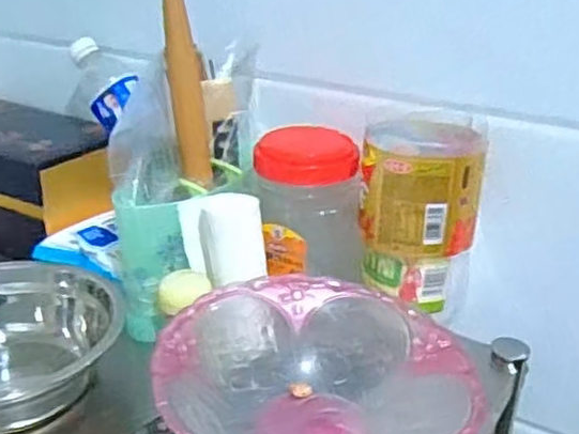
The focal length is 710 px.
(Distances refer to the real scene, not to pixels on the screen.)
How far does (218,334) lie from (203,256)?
8.5 cm

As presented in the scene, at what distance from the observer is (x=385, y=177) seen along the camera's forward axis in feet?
1.822

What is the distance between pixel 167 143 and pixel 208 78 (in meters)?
0.079

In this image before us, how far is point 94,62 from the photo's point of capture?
30.05 inches

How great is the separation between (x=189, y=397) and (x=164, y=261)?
0.161 meters

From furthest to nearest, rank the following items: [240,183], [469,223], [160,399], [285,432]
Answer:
[240,183] > [469,223] > [285,432] > [160,399]

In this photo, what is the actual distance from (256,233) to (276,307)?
6.4 cm

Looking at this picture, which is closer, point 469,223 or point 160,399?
point 160,399

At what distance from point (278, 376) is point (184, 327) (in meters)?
0.092

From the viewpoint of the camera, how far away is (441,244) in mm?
568

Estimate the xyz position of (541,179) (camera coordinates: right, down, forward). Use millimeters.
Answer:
(217, -33, 618)

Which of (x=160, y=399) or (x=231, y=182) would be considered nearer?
(x=160, y=399)

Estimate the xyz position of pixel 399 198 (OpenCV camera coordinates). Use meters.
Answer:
(0.086, -0.014, 0.554)

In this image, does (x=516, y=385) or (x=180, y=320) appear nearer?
(x=180, y=320)

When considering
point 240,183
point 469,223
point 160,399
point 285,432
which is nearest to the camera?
point 160,399

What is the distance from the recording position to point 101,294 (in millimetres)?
592

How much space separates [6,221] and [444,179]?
50.9 cm

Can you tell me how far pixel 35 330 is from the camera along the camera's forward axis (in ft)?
1.948

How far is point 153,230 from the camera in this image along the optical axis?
60.7cm

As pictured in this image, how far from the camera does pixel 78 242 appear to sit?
27.94 inches

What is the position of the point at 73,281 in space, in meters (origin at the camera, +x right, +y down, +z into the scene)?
(-0.181, 0.054, 0.587)

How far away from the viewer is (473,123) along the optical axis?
610 mm

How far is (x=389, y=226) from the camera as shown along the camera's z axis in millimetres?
569
